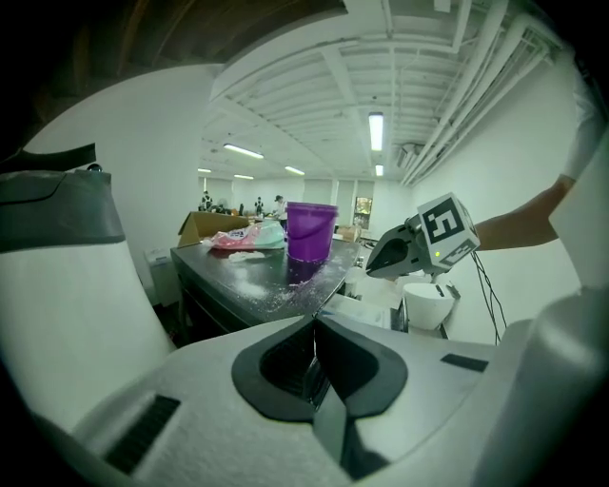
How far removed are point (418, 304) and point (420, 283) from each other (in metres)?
0.381

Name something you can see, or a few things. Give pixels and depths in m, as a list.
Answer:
- bucket (311, 228): 0.384 m

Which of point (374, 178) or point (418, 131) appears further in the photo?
point (374, 178)

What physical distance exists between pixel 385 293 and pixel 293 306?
2.576 meters

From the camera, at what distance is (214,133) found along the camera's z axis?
2.470 metres

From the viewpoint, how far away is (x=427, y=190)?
2.933m

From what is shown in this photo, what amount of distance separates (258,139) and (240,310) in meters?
4.033

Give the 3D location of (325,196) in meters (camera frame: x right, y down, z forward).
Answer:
(0.602, -1.723, 5.043)

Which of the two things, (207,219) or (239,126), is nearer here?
(207,219)

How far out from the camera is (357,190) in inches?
188.95

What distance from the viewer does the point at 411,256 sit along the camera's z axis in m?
0.209

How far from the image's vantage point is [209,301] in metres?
0.267

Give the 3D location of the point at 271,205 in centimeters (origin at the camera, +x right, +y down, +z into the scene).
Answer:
(-140.1, -142.0, 517.5)

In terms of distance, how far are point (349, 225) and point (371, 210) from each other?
944mm

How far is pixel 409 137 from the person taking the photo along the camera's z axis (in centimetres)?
206.1

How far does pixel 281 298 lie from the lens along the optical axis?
0.239 m

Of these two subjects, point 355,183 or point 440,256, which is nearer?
point 440,256

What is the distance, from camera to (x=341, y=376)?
0.069m
